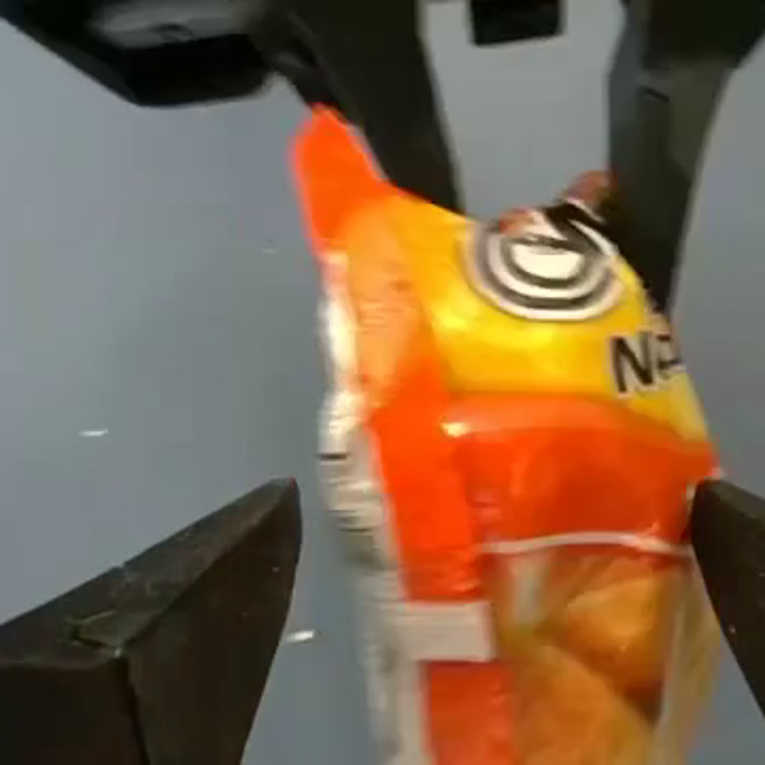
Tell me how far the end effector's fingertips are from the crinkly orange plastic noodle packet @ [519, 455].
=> 21 millimetres
